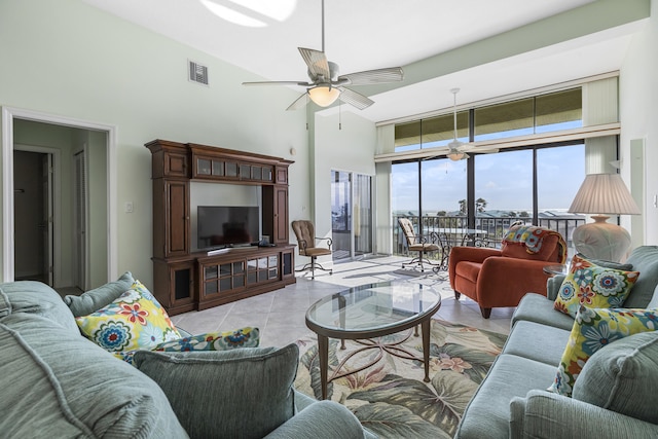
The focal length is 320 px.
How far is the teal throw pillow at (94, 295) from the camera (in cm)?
145.9
